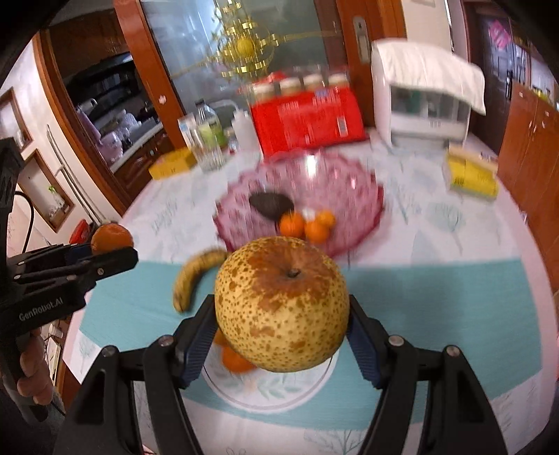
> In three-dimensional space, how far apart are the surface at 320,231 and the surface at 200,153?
43 cm
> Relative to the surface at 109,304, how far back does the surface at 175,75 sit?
17 cm
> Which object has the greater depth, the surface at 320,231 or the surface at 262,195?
the surface at 262,195
